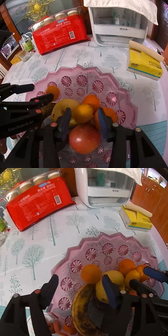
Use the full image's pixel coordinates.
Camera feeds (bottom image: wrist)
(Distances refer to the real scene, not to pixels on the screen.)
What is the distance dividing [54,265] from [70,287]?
0.089m

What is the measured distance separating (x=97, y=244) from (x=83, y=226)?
0.129 metres

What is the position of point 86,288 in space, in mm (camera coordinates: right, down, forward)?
(6, 73, 149)

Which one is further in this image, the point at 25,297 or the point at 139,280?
the point at 139,280

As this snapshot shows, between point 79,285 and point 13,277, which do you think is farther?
point 13,277

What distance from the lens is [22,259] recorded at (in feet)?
0.724

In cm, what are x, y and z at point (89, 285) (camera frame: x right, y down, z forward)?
(1.3, 7.0, 15.4)

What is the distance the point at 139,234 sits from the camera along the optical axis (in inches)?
10.38

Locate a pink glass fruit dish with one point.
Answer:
(92,245)

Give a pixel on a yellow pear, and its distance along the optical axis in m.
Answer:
[113,278], 0.137 m

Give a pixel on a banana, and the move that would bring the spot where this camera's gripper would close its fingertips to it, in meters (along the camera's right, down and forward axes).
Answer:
(81,307), offset (0.004, 0.060, -0.011)

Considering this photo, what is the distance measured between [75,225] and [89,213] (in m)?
0.089

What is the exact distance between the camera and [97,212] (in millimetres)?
316

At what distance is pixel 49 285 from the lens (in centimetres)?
8.2

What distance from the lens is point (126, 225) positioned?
0.265 meters

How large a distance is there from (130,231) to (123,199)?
0.193 m

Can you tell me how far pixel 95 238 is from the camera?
6.77 inches

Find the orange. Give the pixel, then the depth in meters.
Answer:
(90, 273), 0.148 meters

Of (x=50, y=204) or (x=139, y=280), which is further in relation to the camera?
(x=50, y=204)

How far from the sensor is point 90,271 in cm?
14.8

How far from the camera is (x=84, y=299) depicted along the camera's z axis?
0.130m
